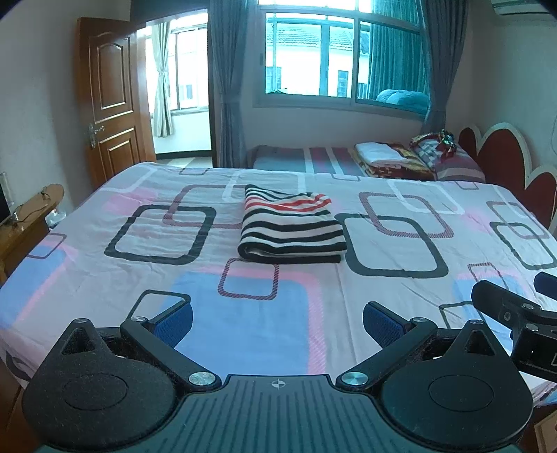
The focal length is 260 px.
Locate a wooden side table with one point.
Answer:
(28, 220)

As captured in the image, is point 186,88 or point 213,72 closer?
point 213,72

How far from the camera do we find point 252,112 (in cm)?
207.2

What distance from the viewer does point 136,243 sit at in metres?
0.559

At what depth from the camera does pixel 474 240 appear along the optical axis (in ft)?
2.003

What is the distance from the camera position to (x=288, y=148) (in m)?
2.186

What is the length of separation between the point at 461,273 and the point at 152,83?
4.348m

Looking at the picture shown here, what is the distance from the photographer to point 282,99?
202.6 cm

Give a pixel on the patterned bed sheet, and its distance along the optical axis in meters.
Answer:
[139,272], 0.477 meters

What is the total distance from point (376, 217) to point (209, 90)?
197.3 centimetres

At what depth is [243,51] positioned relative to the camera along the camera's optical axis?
1.698m

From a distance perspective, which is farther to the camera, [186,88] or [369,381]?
[186,88]

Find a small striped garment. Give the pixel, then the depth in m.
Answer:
[291,227], 0.603 m

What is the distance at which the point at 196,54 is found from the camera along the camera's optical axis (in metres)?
3.006

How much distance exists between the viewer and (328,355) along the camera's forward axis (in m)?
0.352

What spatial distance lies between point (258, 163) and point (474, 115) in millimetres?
2125

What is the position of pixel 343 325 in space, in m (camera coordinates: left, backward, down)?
(-0.100, -0.398, 0.135)

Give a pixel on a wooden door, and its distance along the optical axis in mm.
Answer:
(111,101), 1587 mm

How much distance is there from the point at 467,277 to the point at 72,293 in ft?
2.846

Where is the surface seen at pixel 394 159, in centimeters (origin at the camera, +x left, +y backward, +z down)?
(-79.1, -163.3, -57.5)

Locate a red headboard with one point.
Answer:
(501, 153)

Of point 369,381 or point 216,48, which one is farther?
point 216,48
